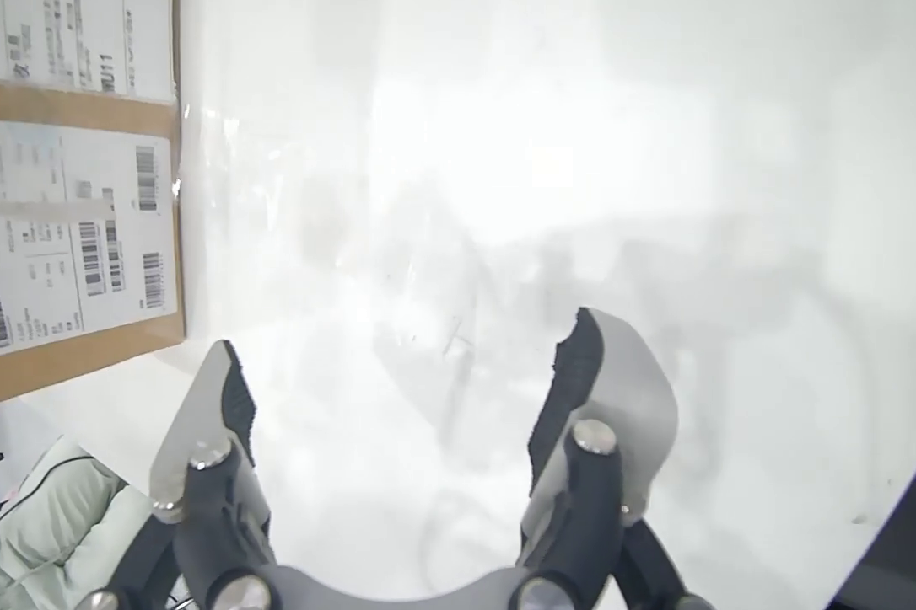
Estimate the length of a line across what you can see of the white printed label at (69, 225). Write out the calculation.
Real span ~ 9.8 cm
Edges: (52, 126), (88, 332)
Apparent span = sqrt((88 - 52)**2 + (332 - 126)**2) = 209 px
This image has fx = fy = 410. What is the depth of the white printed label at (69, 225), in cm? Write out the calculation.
Depth = focal length * real span / apparent span = 410 * 9.8 / 209 = 19.2 cm
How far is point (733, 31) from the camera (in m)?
0.10
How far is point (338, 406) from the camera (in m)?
0.21
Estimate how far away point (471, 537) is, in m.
0.19
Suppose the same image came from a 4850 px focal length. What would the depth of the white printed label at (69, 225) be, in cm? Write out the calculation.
Depth = focal length * real span / apparent span = 4850 * 9.8 / 209 = 227.4 cm
